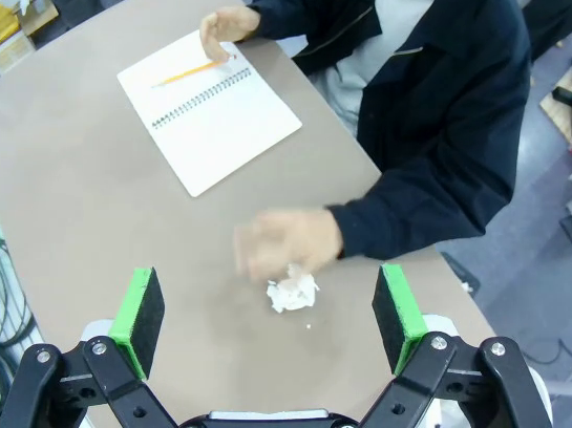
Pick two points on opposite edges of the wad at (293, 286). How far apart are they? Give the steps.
Physical size ≈ 6.9 cm
Edge pixels: (266, 293), (315, 282)
Apparent size = √((315 - 266)² + (293 - 282)²) = 50 px
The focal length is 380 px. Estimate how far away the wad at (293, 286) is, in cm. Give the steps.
Distance = focal length · physical size / apparent size = 380 · 6.9 / 50 = 52.4 cm
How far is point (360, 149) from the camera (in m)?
0.612
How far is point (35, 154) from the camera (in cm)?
55.6
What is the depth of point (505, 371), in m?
0.078
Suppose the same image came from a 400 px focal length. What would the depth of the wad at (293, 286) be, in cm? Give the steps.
Distance = focal length · physical size / apparent size = 400 · 6.9 / 50 = 55.2 cm
